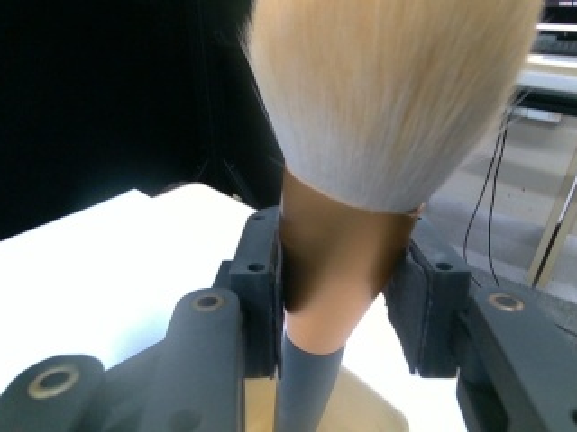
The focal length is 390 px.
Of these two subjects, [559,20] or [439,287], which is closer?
[439,287]

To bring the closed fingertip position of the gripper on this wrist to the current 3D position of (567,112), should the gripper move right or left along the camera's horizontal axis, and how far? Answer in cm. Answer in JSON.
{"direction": "right", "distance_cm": 54.1}

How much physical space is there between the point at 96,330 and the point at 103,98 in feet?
3.625

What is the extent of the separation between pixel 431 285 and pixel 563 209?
4.542 ft

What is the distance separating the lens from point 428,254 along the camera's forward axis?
0.080 metres

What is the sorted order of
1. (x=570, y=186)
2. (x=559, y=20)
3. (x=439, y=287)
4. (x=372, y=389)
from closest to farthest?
1. (x=439, y=287)
2. (x=372, y=389)
3. (x=570, y=186)
4. (x=559, y=20)

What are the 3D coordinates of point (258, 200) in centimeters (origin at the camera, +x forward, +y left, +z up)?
(155.8, 11.6, 6.1)

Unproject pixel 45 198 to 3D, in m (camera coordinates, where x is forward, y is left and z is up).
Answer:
(1.233, 0.752, 0.053)

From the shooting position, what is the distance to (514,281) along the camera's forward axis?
140.6 centimetres

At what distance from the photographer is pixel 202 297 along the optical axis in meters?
0.072

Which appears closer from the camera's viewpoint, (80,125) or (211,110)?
(80,125)

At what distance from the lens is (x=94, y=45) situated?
1.184 metres

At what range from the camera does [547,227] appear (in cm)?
124.0

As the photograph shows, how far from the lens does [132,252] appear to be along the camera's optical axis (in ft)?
1.448

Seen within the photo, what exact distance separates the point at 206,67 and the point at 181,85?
118mm

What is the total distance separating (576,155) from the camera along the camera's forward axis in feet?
3.624

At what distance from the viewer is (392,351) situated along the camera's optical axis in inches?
12.49

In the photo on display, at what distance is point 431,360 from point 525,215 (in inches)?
55.58

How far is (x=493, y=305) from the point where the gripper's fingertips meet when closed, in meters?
0.051

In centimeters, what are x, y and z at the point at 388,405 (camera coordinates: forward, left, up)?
(16.6, -4.3, -8.1)

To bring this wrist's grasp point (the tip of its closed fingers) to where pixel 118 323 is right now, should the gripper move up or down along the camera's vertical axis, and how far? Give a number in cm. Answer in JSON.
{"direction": "down", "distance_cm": 8.9}

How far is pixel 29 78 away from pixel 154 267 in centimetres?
98.6

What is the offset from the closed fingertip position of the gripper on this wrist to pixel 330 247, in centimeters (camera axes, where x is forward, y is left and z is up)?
(-3.1, 0.4, 0.0)

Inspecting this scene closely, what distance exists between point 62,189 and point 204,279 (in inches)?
42.37

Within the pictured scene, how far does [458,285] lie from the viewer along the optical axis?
0.241ft

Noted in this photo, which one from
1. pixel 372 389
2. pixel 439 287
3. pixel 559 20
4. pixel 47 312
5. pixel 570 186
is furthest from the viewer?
pixel 559 20
